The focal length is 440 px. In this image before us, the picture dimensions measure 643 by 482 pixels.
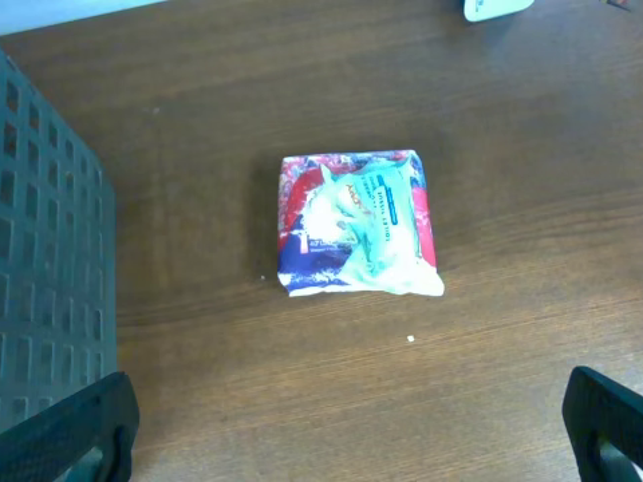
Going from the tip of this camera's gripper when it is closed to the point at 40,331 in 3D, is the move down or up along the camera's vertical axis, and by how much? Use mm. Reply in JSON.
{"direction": "down", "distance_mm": 26}

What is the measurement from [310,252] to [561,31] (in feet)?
1.295

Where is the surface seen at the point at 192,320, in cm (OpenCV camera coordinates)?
(-12.1, 7.6, 42.1)

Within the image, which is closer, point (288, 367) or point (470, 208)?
point (288, 367)

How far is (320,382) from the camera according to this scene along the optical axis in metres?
0.386

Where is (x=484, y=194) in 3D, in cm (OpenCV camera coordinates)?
(16.3, -4.6, 42.4)

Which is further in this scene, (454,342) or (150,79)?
(150,79)

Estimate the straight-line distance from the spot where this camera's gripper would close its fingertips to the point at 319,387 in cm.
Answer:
30.5

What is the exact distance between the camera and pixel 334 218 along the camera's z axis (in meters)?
0.370

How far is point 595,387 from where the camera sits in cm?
8.1

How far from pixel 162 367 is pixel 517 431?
31.8 cm

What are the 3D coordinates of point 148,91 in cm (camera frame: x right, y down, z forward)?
(-20.1, -17.4, 52.2)

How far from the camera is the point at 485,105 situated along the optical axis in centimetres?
45.7

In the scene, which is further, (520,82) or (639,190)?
(520,82)

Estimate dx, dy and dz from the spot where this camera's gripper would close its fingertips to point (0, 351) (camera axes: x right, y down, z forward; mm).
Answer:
(-190, 29, 166)

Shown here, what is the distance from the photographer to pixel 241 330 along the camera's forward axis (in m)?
0.412

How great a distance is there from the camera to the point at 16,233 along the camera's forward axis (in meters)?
0.294

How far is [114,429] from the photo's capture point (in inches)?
3.55

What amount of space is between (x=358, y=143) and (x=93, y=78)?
33.5 cm

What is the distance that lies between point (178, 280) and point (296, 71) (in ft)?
0.879

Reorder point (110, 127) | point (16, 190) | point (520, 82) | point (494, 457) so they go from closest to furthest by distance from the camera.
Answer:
point (16, 190)
point (494, 457)
point (520, 82)
point (110, 127)

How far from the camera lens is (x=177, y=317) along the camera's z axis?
42.4 centimetres

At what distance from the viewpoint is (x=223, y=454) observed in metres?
0.377

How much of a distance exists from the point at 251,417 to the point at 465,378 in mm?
190

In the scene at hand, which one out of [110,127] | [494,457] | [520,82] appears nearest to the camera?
[494,457]

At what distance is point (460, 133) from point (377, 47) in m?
0.147

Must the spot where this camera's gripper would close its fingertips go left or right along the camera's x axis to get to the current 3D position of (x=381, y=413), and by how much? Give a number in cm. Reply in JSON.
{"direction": "right", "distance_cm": 4.6}
